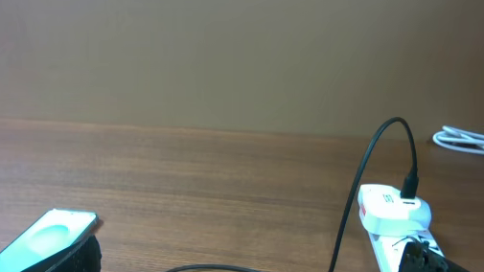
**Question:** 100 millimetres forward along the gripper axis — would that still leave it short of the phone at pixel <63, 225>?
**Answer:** yep

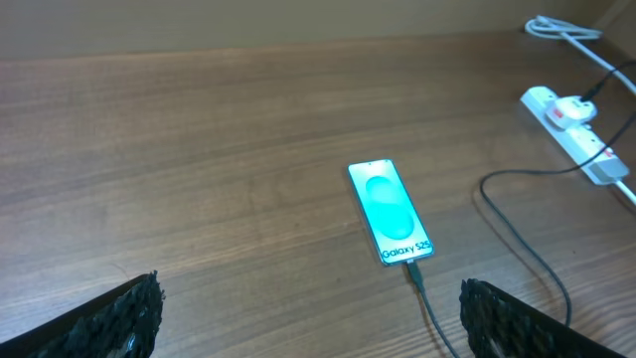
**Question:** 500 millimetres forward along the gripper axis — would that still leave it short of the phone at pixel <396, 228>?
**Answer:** nope

